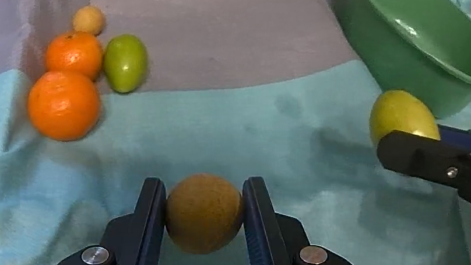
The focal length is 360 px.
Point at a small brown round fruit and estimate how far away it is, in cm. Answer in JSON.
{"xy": [203, 213], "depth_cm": 10.6}
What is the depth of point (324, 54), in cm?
31.6
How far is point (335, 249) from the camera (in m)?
0.20
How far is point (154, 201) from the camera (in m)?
0.10
